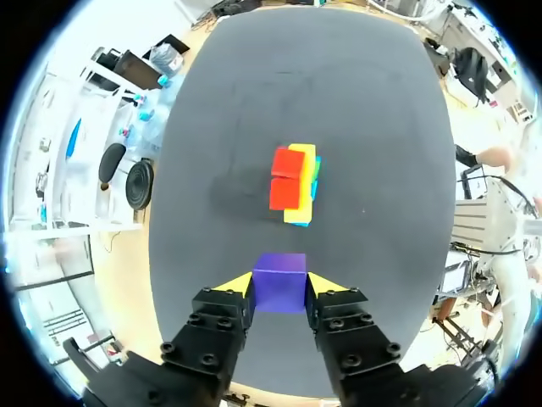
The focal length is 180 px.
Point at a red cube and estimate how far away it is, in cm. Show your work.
Location: (284, 188)
Edge pixels: (284, 178), (284, 209)
Size in pixels = 209 - 178 = 31 px
Physical size ≈ 3.1 cm
Depth = focal length * physical size / size in pixels = 180 * 3.1 / 31 = 18.0 cm
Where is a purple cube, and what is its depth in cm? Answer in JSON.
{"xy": [279, 275], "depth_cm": 9.1}
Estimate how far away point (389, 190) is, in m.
0.264
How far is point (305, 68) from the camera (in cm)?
29.3
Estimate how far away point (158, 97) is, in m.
0.825
